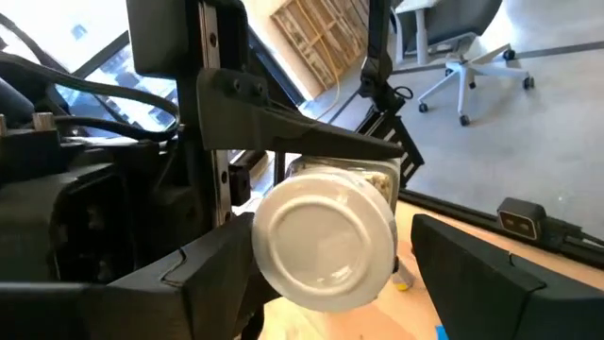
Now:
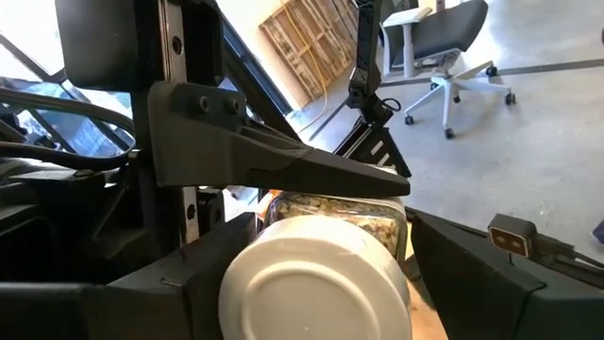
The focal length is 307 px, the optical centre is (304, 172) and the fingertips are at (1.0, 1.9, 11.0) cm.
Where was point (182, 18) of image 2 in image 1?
[216, 17]
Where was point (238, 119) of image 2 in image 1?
[261, 100]
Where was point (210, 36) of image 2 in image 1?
[237, 31]
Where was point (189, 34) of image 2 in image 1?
[221, 30]
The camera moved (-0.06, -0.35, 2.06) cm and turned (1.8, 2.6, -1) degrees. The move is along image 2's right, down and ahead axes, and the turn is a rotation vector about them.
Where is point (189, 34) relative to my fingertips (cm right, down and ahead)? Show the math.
Same point in image 1: (221, 30)
Lens distortion: small, but there's too little parallax to triangulate reliably
Depth by eye ~ 12.6 cm
Right of the camera = (x - centre x) * depth / focal length = (189 - 304) * 12.6 / 307 = -4.7 cm
Down from the camera = (y - centre y) * depth / focal length = (34 - 172) * 12.6 / 307 = -5.7 cm
From the fingertips = (right, down, depth) - fingertips = (-4.7, -5.7, 12.6) - (1.0, 1.9, 11.0) = (-5.7, -7.6, 1.6) cm
Would closing now pinch that exact spot? no
